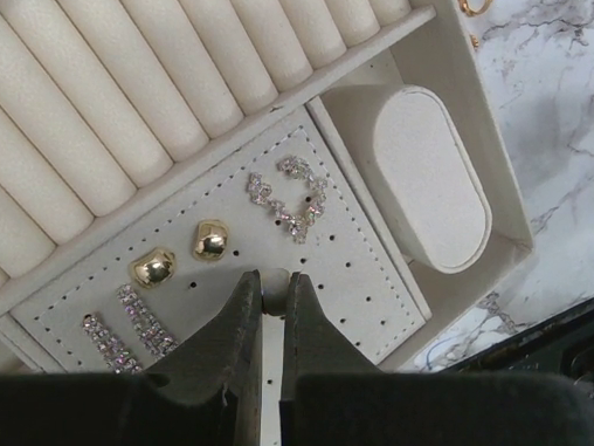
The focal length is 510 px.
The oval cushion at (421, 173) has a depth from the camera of 16 centimetres.
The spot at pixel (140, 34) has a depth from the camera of 14 centimetres.
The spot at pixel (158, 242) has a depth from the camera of 15 centimetres.
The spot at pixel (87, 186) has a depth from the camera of 14 centimetres.
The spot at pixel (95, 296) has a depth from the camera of 14 centimetres.
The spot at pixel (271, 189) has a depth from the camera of 15 centimetres.
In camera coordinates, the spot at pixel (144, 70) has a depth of 14 centimetres.
